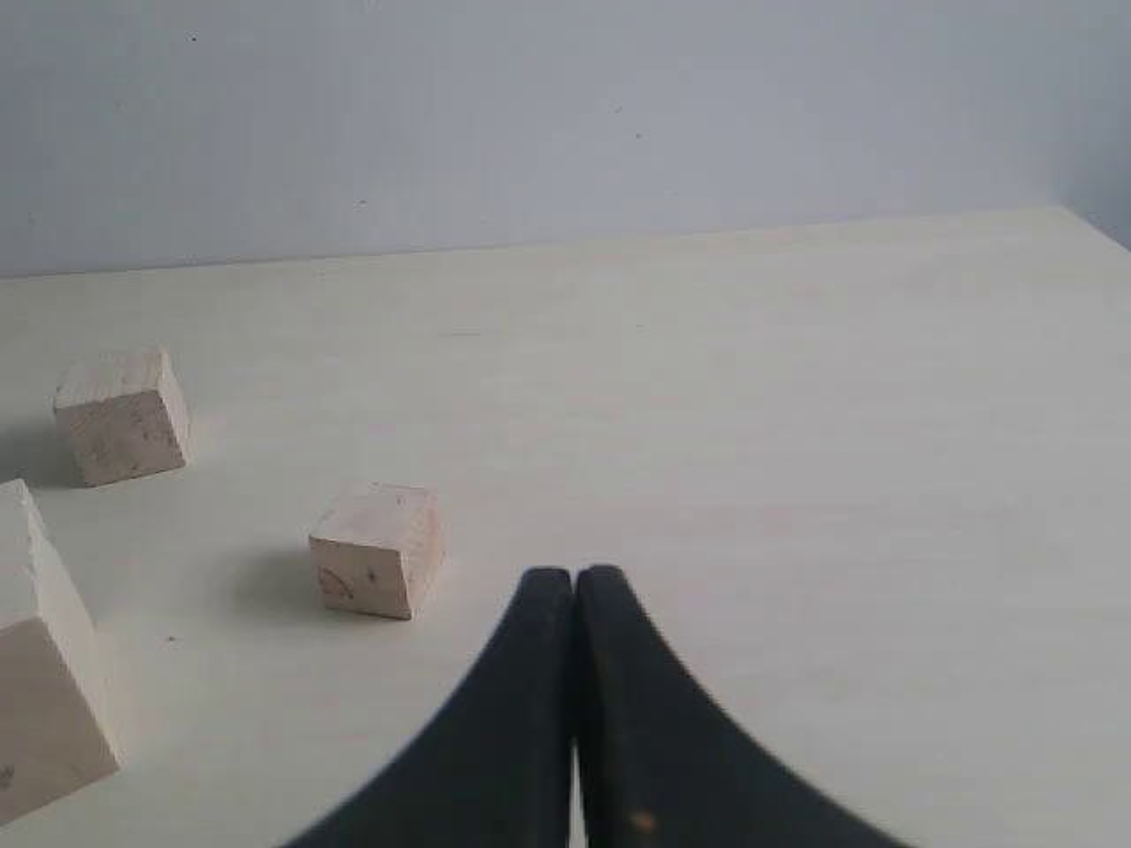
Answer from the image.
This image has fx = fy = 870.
[request] The smallest cube at (x=375, y=546) — how wide is it in reality in cm?
[reply] 5.9
